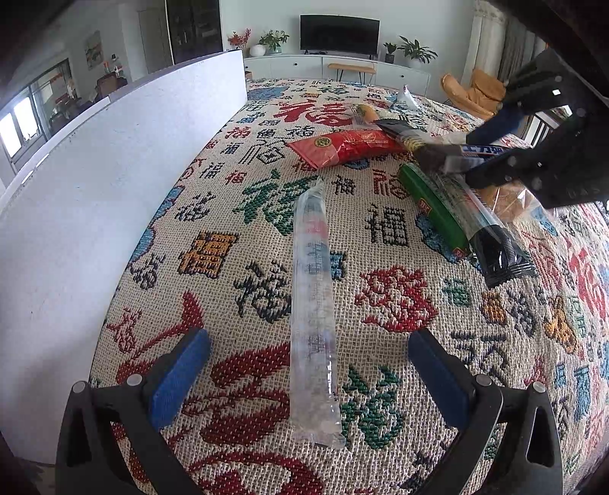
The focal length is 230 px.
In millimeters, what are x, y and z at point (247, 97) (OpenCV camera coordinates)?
(-110, -301, 342)

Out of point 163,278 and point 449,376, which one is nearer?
point 449,376

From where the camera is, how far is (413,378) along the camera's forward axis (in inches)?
3.84

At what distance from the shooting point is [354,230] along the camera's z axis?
5.94 inches

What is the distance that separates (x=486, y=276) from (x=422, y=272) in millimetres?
41

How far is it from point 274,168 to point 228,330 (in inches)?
5.61

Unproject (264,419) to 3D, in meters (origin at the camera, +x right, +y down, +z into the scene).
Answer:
(-0.020, 0.071, 0.087)

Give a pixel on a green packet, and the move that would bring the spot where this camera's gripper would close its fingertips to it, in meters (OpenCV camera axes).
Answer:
(434,206), offset (0.088, -0.074, 0.013)

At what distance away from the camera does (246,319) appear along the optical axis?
116mm

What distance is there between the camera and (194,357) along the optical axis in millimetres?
88

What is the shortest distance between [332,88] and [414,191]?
1.226 ft

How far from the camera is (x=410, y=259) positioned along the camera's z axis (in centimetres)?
13.8

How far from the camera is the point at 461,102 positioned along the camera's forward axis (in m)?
1.20

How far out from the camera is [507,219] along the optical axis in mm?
156

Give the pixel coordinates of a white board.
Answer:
[95,190]

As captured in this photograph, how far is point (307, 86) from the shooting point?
1.267ft

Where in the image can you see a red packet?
[343,149]

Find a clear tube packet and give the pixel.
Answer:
(312, 305)

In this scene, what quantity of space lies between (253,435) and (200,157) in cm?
24.5

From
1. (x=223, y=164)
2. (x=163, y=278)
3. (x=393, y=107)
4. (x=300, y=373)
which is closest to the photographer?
(x=300, y=373)
